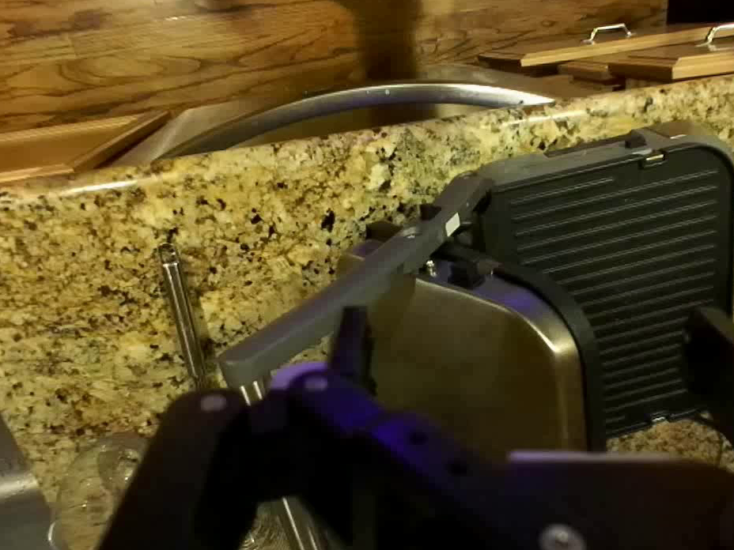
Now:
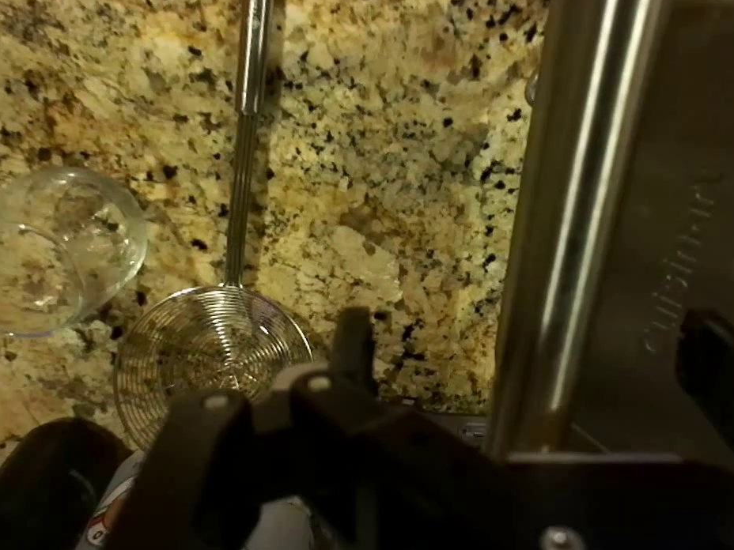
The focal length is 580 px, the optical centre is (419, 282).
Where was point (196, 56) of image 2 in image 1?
[156, 349]
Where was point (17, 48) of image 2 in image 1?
[47, 380]
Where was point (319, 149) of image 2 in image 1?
hidden
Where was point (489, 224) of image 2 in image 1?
hidden
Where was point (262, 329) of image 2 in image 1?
hidden
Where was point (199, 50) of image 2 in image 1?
[157, 345]
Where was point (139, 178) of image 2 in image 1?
[143, 425]
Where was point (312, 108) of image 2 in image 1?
hidden
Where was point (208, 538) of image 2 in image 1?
on the gripper
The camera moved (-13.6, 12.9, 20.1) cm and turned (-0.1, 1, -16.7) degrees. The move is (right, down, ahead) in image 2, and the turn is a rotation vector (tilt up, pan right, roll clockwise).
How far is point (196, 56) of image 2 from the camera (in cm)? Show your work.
Same point in image 1: (156, 349)
Lens distortion: small
Corrected for the turn = (156, 349) rotated by (0.1, -1, 16.7) degrees = (136, 268)
Shift in y = 268 - 56 = 212 px
Pixels from centre = 268 - 282 = -14 px
Depth = (focal length * move down - pixels from centre * move ahead) / shift = (580 * 12.9 - (-14) * 20.1) / 212 = (7482 - (-281.4)) / 212 = 7763.4 / 212 = 36.6 cm
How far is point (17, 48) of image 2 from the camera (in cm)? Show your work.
Same point in image 1: (47, 380)
Lens distortion: small
Corrected for the turn = (47, 380) rotated by (0.1, -1, 16.7) degrees = (20, 266)
Shift in y = 266 - 48 = 218 px
Pixels from centre = 266 - 282 = -16 px
Depth = (focal length * move down - pixels from centre * move ahead) / shift = (580 * 12.9 - (-16) * 20.1) / 218 = (7482 - (-321.6)) / 218 = 7803.6 / 218 = 35.8 cm
